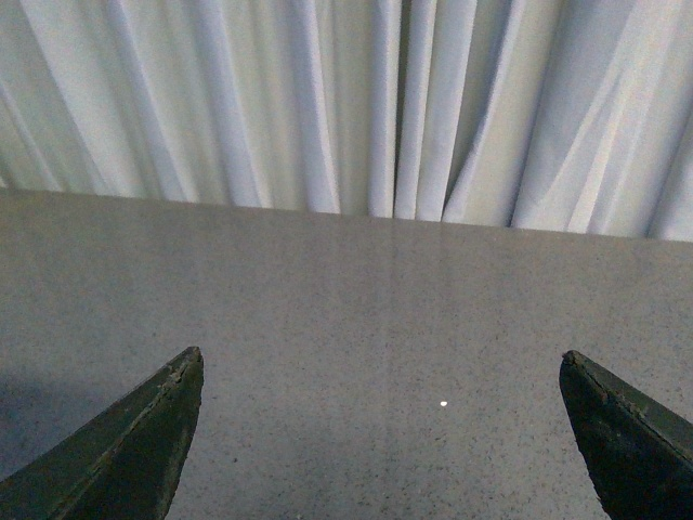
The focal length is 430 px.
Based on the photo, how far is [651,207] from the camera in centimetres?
59.4

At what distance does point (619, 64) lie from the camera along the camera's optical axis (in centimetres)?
47.3

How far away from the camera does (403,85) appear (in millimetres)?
572

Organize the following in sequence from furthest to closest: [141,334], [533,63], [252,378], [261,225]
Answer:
[261,225] > [533,63] > [141,334] > [252,378]

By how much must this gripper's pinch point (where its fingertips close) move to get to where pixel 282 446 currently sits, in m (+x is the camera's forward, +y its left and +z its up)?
(0.247, 0.060, -0.124)

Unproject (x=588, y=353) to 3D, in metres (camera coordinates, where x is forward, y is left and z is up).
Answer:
(0.425, -0.240, -0.088)

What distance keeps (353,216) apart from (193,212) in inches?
10.54

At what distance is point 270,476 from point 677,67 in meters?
0.60

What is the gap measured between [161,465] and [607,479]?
8.6 cm

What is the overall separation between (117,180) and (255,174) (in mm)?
282

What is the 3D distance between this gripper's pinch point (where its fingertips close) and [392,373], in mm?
323

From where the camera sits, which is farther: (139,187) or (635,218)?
(139,187)

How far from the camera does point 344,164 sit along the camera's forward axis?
0.68m

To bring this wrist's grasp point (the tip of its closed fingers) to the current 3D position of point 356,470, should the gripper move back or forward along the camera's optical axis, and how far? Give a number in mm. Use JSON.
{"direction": "forward", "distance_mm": 228}

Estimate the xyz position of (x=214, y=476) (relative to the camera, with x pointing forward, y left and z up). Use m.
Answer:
(0.327, 0.101, -0.161)

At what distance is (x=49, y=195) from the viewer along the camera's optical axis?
794mm

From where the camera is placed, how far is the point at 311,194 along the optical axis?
2.301 feet

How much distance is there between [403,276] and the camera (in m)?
0.55

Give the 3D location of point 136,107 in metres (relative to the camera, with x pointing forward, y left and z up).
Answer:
(0.686, 0.337, 0.252)

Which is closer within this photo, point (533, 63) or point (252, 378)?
point (252, 378)

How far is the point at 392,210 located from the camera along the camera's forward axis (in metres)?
0.69

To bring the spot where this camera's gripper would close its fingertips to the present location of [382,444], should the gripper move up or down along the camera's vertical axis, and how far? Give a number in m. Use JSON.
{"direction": "down", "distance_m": 0.122}

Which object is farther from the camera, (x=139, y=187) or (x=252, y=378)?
(x=139, y=187)

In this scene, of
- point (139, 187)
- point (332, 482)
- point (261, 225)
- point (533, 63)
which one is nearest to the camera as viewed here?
point (332, 482)

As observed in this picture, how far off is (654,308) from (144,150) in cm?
78.8

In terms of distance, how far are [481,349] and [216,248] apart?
0.39 metres

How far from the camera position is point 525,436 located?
0.35 m
